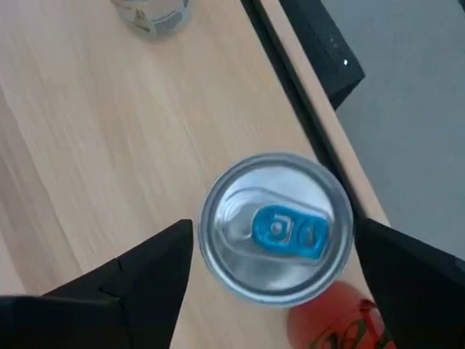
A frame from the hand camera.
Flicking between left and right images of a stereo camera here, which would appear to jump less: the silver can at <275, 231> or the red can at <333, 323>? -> the red can
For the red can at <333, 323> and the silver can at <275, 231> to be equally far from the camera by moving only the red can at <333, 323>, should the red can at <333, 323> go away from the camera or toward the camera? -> toward the camera
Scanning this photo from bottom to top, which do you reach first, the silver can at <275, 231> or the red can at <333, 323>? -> the red can
